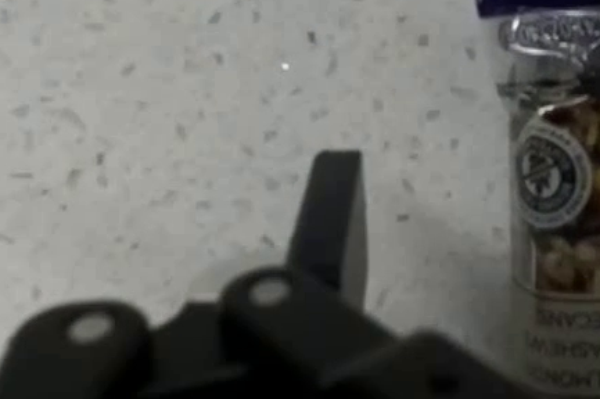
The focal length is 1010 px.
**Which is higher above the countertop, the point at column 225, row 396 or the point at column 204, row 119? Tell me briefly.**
It's the point at column 225, row 396.

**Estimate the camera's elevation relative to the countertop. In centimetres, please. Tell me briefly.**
It's 19.6 cm up.

